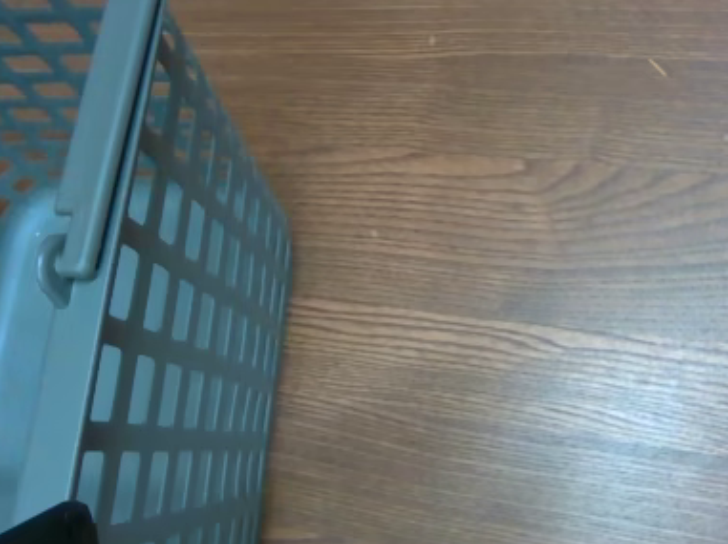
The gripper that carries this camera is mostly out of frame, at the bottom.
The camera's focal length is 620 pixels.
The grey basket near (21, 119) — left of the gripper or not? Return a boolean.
True
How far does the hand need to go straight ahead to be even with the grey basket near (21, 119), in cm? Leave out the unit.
36.0
